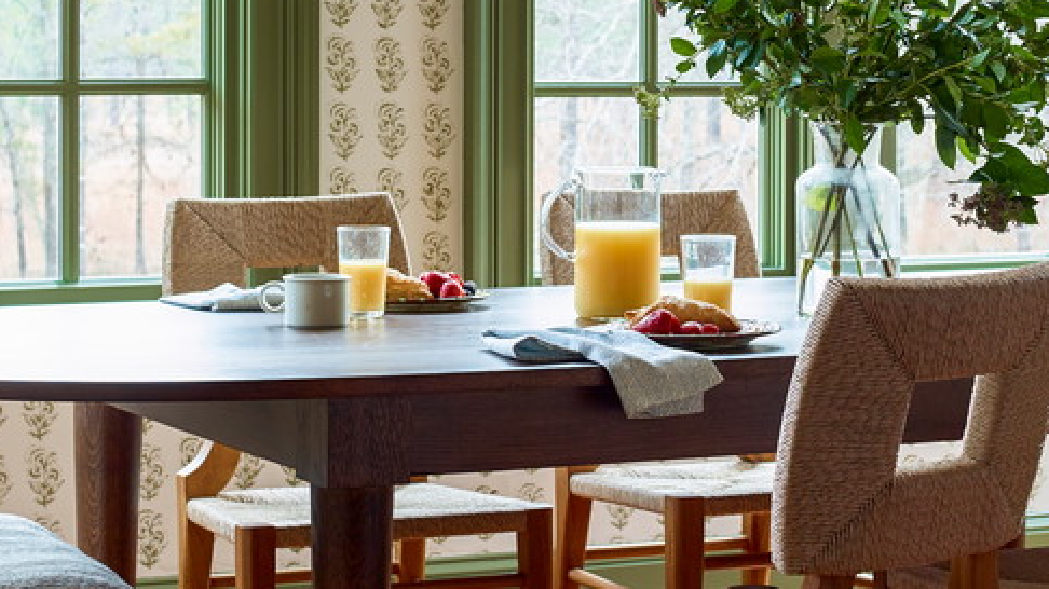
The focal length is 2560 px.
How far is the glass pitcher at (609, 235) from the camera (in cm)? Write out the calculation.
Edges: (599, 165), (599, 321)
Real size ≈ 19.4 cm
Apparent size = 321 - 165 = 156 px
Depth = focal length × real size / apparent size = 2560 × 19.4 / 156 = 318.4 cm
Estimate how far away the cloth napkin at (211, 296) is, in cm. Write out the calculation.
Edges: (161, 297), (276, 297)
Real size ≈ 14.9 cm
Apparent size = 276 - 161 = 115 px
Depth = focal length × real size / apparent size = 2560 × 14.9 / 115 = 331.7 cm
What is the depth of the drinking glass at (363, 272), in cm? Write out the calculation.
Edges: (363, 225), (363, 318)
Real size ≈ 11.9 cm
Apparent size = 318 - 225 = 93 px
Depth = focal length × real size / apparent size = 2560 × 11.9 / 93 = 327.6 cm
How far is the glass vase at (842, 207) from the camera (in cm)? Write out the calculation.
Edges: (816, 130), (820, 292)
Real size ≈ 20.6 cm
Apparent size = √((820 - 816)² + (292 - 130)²) = 162 px
Depth = focal length × real size / apparent size = 2560 × 20.6 / 162 = 325.5 cm
